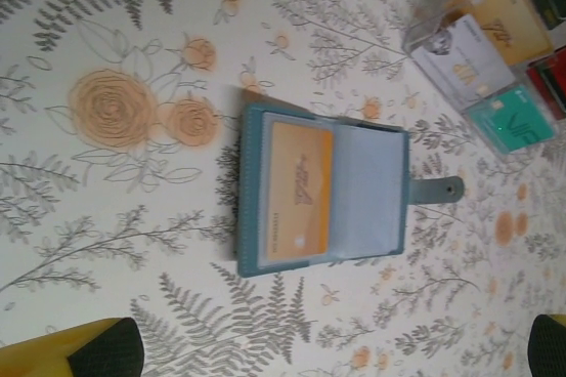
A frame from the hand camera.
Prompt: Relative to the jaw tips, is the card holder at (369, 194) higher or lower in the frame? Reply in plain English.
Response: The card holder at (369, 194) is higher in the frame.

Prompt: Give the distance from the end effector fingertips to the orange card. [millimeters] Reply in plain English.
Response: Straight-line range from the fingertips to the orange card: 170 mm.

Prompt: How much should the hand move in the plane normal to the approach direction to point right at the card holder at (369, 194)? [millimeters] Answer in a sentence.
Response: The sideways and vertical offset from the gripper's axis to the card holder at (369, 194) is 30 mm right and 63 mm down.

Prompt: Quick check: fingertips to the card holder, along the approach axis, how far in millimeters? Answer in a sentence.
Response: Along the tool axis, the card holder sits beyond the tool tip by 201 mm.

